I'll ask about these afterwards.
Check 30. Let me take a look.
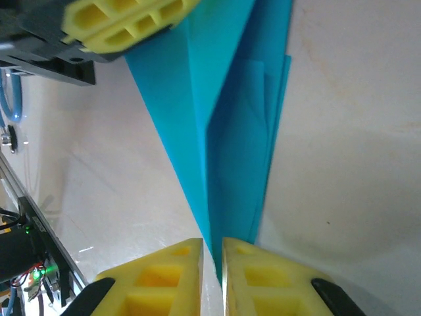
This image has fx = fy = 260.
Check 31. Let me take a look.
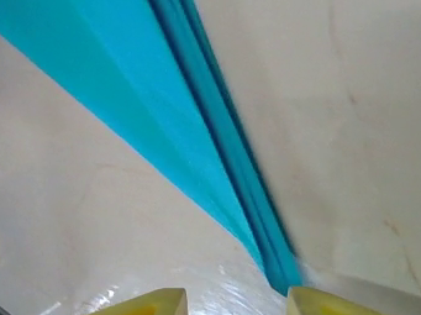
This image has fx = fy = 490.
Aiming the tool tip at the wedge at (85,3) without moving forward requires 1 inch left and 2 inches up.
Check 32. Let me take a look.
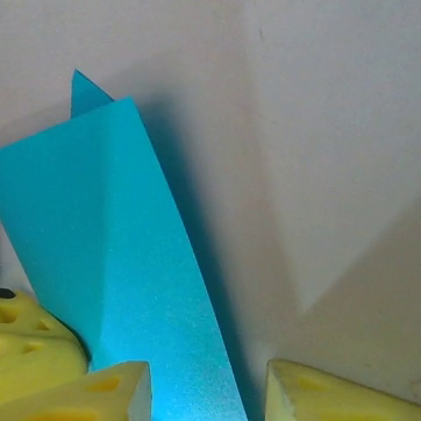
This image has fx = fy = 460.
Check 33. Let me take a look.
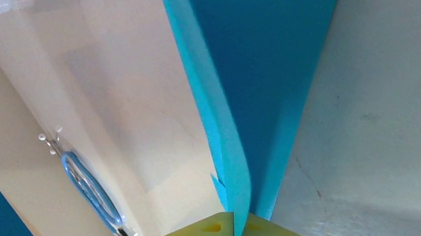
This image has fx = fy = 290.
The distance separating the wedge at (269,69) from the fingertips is 2 inches.
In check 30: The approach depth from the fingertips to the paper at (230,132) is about 1 inch.
